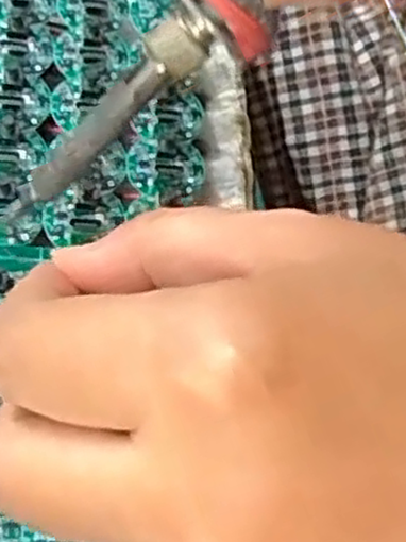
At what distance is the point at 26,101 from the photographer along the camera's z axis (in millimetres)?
226

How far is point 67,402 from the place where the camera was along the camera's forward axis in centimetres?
12.8

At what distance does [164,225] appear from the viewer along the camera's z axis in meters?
0.17

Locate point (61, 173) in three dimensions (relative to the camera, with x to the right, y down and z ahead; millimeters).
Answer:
(-33, -23, 186)

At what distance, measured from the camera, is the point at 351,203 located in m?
0.35

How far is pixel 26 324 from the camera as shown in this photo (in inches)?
5.52

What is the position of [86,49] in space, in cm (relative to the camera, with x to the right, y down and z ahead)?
(-3.4, -6.5, 23.8)

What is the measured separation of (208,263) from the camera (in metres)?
0.16

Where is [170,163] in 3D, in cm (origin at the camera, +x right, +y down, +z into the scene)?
(-0.9, -3.0, 22.5)

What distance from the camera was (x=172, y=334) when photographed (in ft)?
0.39

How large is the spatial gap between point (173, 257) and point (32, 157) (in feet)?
0.25

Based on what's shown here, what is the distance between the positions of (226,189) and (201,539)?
13.7cm

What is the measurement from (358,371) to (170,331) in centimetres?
3.0

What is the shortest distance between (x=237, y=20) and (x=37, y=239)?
0.08 m

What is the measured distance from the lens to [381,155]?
337 mm

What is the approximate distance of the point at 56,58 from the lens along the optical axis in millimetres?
234
